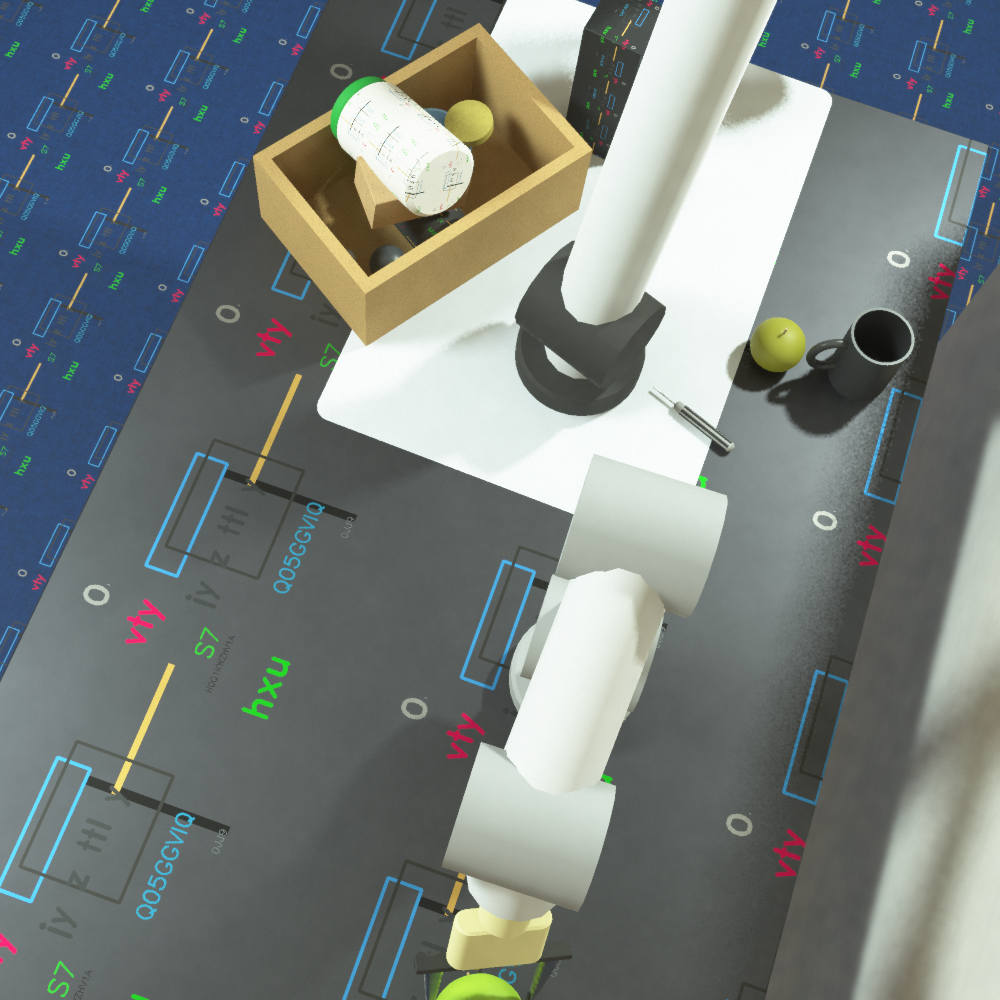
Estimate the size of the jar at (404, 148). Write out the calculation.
True size ≈ 16.6 cm
Edge pixels: (341, 93), (459, 196)
Apparent size = √((459 - 341)² + (196 - 93)²) = 157 px
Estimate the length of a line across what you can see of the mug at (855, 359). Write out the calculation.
True size ≈ 10.3 cm
Edge pixels: (833, 384), (898, 314)
Apparent size = √((898 - 833)² + (384 - 314)²) = 96 px
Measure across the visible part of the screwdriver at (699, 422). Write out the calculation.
True size ≈ 10.9 cm
Edge pixels: (653, 387), (732, 448)
Apparent size = √((732 - 653)² + (448 - 387)²) = 100 px
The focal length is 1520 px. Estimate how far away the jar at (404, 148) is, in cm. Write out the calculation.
Distance from the camera = focal length × true size / apparent size = 1520 × 16.6 / 157 = 160.7 cm
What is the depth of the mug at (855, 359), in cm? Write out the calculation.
Distance from the camera = focal length × true size / apparent size = 1520 × 10.3 / 96 = 163.1 cm
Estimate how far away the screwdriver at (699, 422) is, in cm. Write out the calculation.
Distance from the camera = focal length × true size / apparent size = 1520 × 10.9 / 100 = 165.7 cm
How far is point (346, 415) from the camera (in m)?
1.626
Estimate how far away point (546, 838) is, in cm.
110.9
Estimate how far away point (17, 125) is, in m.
2.550
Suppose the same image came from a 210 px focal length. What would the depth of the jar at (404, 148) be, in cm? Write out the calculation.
Distance from the camera = focal length × true size / apparent size = 210 × 16.6 / 157 = 22.2 cm
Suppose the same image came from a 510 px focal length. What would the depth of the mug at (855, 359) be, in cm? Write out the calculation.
Distance from the camera = focal length × true size / apparent size = 510 × 10.3 / 96 = 54.7 cm
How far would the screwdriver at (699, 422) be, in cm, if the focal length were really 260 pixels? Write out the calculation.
Distance from the camera = focal length × true size / apparent size = 260 × 10.9 / 100 = 28.3 cm
